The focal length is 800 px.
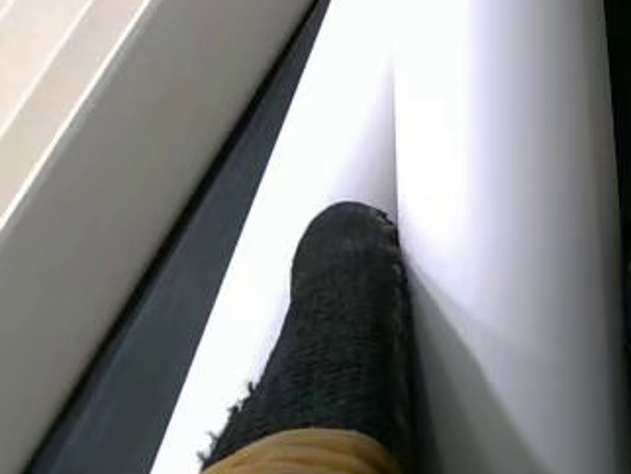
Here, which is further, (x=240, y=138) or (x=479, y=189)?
(x=240, y=138)

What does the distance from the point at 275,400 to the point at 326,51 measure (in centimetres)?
7.8

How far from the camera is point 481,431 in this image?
75mm

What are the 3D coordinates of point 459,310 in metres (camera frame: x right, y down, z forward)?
(0.015, 0.007, 0.079)

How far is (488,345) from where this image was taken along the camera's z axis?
76mm

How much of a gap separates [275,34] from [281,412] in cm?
15.4

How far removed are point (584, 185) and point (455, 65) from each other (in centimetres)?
2.1

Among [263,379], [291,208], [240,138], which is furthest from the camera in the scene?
[240,138]

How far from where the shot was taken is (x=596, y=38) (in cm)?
9.6

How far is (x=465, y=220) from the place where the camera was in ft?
0.27

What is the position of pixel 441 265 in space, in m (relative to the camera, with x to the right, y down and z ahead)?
(0.013, 0.003, 0.082)

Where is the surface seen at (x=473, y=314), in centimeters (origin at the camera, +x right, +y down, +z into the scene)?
(1.6, 0.8, 7.8)

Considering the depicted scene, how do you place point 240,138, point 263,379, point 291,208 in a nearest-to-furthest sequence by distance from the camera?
point 263,379, point 291,208, point 240,138

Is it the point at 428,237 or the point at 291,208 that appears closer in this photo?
the point at 428,237

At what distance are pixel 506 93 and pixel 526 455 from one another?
4.0cm

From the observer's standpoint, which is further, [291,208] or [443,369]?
[291,208]

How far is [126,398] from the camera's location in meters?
0.19

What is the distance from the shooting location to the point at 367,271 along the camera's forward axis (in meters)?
0.08

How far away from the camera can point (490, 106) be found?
0.288ft

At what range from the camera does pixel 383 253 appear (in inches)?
3.42

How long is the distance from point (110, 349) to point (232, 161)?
0.180 ft

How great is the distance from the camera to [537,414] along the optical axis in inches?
2.89

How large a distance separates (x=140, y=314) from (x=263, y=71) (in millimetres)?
68
